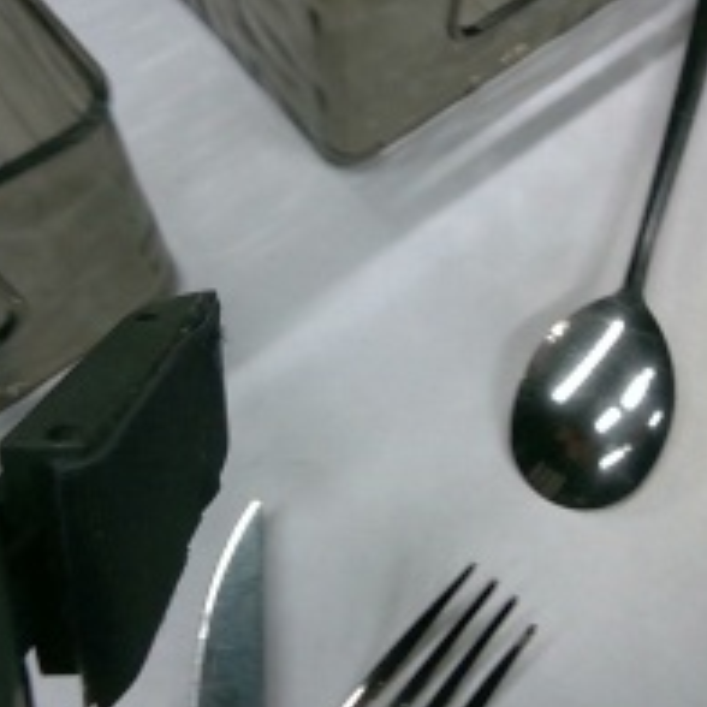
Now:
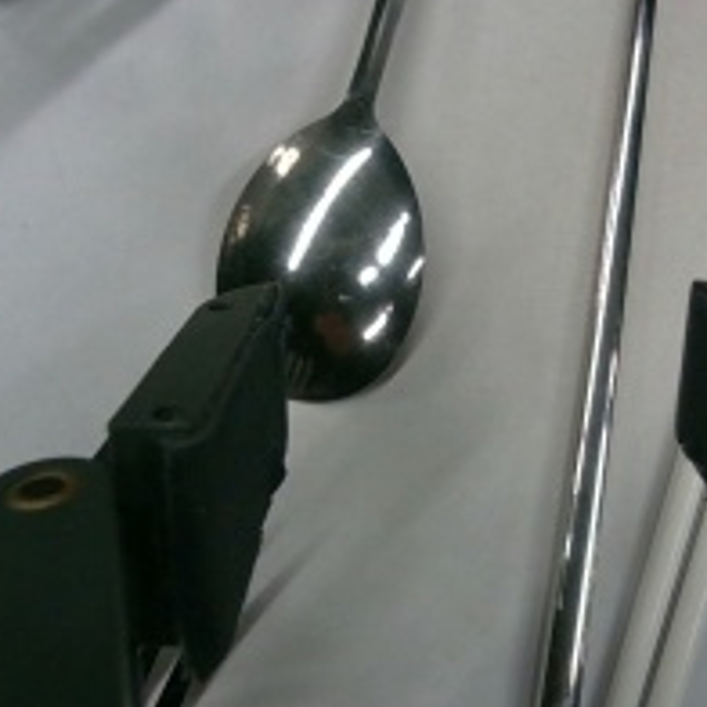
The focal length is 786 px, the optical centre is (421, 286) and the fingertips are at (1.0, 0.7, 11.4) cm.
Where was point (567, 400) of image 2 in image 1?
out of view
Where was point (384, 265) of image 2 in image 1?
[628, 409]
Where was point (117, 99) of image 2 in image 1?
[435, 255]
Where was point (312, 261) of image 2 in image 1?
[578, 399]
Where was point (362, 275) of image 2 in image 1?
[607, 414]
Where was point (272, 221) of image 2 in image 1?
[549, 365]
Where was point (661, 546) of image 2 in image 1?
out of view
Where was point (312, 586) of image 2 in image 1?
[565, 656]
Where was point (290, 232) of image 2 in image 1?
[561, 374]
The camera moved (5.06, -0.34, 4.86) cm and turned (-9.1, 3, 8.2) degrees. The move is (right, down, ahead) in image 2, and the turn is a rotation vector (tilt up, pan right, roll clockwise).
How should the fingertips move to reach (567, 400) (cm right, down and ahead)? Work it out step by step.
In image 1: out of view, so can't triangulate
Depth by eye ≈ 14.6 cm
Right of the camera = (x − centre x) × depth / focal length = (567 − 421) × 14.6 / 786 = 2.7 cm
Down from the camera = (y − centre y) × depth / focal length = (400 − 286) × 14.6 / 786 = 2.1 cm
Offset = (right, down, depth) − fingertips = (2.7, 2.1, 14.6) − (1.0, 0.7, 11.4) = (1.7, 1.4, 3.2) cm
If I closed now, would that point be between the fingertips? no
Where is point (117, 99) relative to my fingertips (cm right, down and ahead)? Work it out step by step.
In image 1: (435, 255)
Lens distortion: small
Corrected for the turn = (435, 255) rotated by (9.1, -3, -8.2) degrees = (380, 130)
Disparity in x = 380 − 117 = 263 px
Pixels from centre = 380 − 421 = -41 px
Depth = (focal length × move right − pixels from centre × move ahead) / disparity = (786 × 5.06 − (-41) × 4.86) / 263 = (3977.16 − (-199.26)) / 263 = 4176.42 / 263 = 15.9 cm
Right of the camera = (x − centre x) × depth / focal length = (117 − 421) × 15.9 / 786 = -6.1 cm
Down from the camera = (y − centre y) × depth / focal length = (99 − 286) × 15.9 / 786 = -3.8 cm
Offset = (right, down, depth) − fingertips = (-6.1, -3.8, 15.9) − (1.0, 0.7, 11.4) = (-7.1, -4.5, 4.5) cm
If I closed now, would that point be between the fingertips? no
